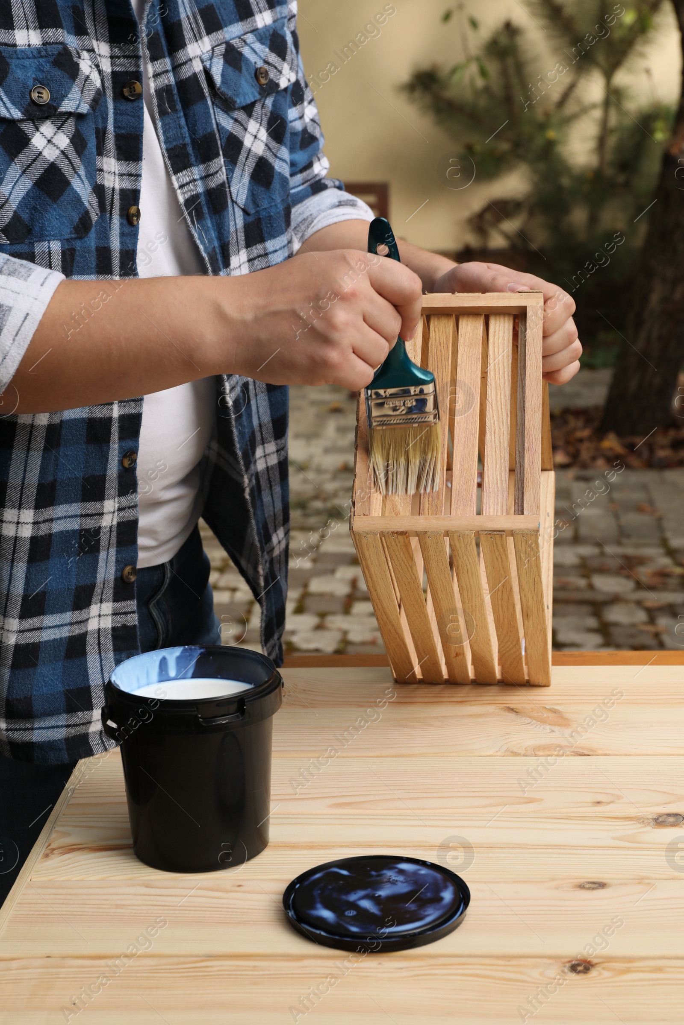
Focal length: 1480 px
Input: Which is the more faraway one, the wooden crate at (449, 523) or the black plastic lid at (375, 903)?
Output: the wooden crate
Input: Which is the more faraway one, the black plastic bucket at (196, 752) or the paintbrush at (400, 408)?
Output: the paintbrush
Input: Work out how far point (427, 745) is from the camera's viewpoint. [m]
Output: 1.124 m
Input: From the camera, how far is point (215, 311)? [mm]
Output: 1043 mm
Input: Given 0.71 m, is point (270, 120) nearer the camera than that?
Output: no
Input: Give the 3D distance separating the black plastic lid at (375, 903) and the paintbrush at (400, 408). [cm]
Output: 38.8 cm
